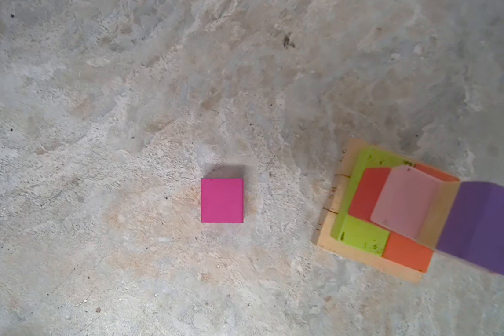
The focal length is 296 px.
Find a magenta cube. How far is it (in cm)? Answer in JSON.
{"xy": [221, 201], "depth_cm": 20.8}
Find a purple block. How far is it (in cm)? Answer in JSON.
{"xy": [494, 229], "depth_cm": 11.3}
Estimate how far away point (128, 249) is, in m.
0.228
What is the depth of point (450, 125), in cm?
21.3
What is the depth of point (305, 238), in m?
0.222
